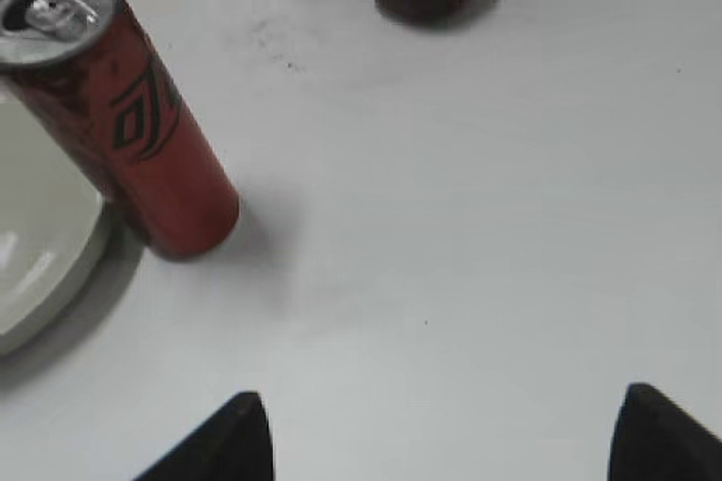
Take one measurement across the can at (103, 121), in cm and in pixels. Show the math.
Real size: about 5.3 cm
Edges: (62, 146), (171, 81)
Size in the image = sqrt((171 - 62)^2 + (146 - 81)^2) = 127 px
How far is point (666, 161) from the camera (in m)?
0.380
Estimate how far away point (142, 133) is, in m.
0.295
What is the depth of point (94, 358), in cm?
34.8
